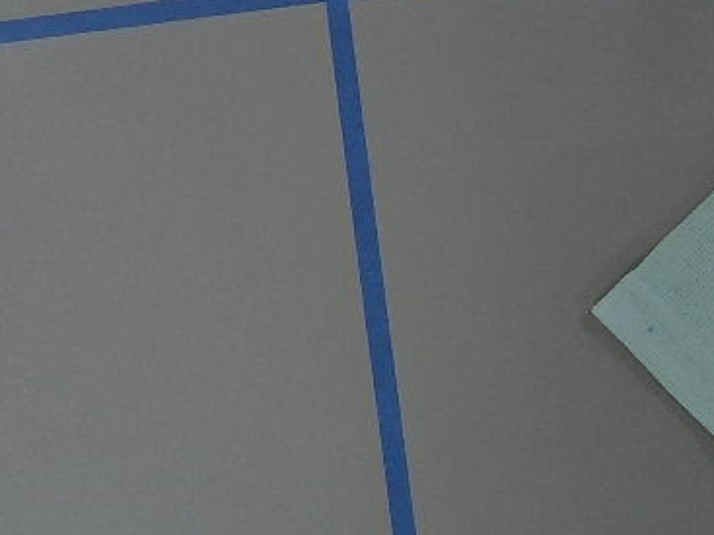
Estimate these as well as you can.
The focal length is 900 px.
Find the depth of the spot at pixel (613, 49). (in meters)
about 0.393 m
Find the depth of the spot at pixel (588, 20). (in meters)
about 0.392 m
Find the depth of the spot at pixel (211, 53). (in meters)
about 0.392 m
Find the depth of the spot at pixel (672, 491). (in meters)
about 0.401 m
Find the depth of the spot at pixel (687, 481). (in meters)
about 0.401 m
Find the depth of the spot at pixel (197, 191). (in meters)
about 0.395 m
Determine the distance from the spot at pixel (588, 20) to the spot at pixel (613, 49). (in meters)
about 0.017 m
